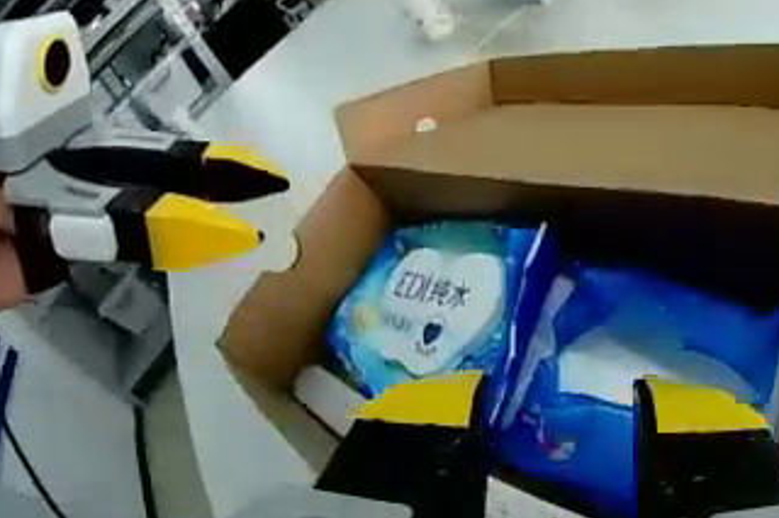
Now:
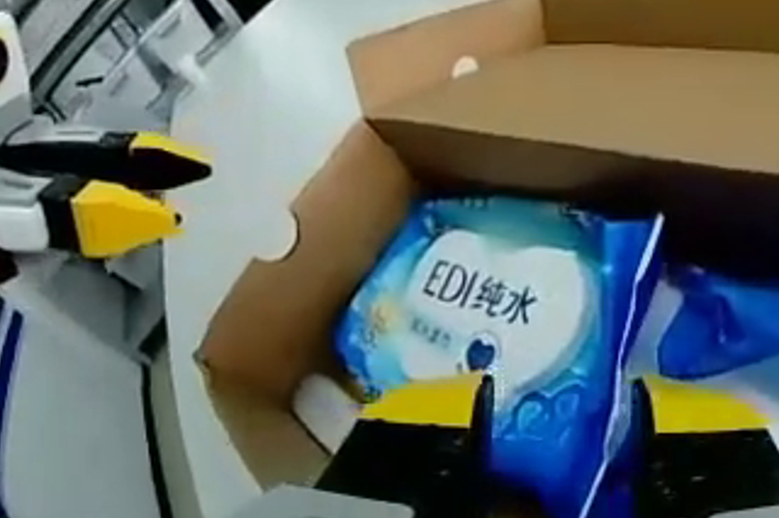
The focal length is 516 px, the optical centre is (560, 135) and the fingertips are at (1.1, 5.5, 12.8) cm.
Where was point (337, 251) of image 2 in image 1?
[328, 268]
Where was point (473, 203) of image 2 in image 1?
[430, 227]
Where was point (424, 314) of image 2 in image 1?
[394, 311]
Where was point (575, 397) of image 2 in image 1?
[497, 355]
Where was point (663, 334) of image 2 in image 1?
[557, 309]
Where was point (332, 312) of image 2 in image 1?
[324, 315]
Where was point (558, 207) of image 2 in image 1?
[487, 224]
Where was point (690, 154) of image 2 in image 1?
[588, 181]
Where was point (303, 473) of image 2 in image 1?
[307, 441]
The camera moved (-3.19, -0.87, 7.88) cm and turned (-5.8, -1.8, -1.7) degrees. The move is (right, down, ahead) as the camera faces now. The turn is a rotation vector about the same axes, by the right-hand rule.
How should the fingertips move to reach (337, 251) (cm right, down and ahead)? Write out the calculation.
Same point in image 1: (328, 268)
Lens distortion: too large to triangulate
Depth ≈ 23.7 cm
Right of the camera ≈ -11.2 cm
Down from the camera ≈ 5.8 cm
From the fingertips = (right, down, depth) - fingertips = (-11.2, 5.8, 23.7) - (1.1, 5.5, 12.8) = (-12.3, 0.3, 10.9) cm
If I closed now, would that point be between the fingertips? no
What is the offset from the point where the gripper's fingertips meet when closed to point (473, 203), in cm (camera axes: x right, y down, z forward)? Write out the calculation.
Same point in image 1: (430, 227)
Lens distortion: too large to triangulate
Depth ≈ 23.0 cm
Right of the camera = (x - centre x) × depth / focal length = (473 - 560) × 23.0 / 516 = -3.9 cm
Down from the camera = (y - centre y) × depth / focal length = (203 - 135) × 23.0 / 516 = 3.0 cm
From the fingertips = (right, down, depth) - fingertips = (-3.9, 3.0, 23.0) - (1.1, 5.5, 12.8) = (-5.0, -2.5, 10.2) cm
If I closed now, would that point be between the fingertips? no
